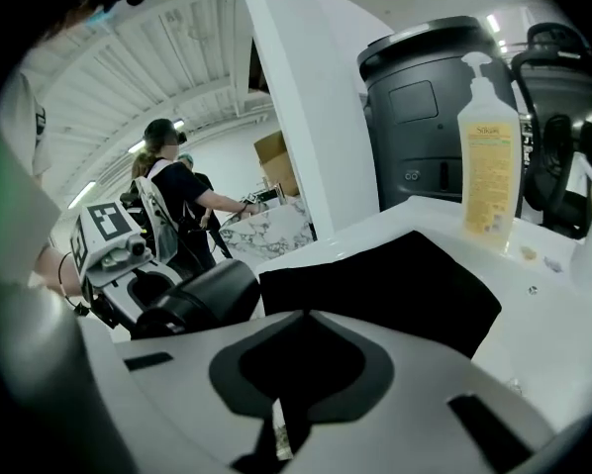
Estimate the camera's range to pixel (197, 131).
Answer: 290.5cm.
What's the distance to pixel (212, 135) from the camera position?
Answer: 303.4cm.
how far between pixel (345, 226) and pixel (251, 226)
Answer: 47.1cm.
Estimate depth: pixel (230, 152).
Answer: 333.2cm.
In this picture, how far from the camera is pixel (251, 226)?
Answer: 76.5cm.
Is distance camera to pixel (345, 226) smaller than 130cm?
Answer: Yes.
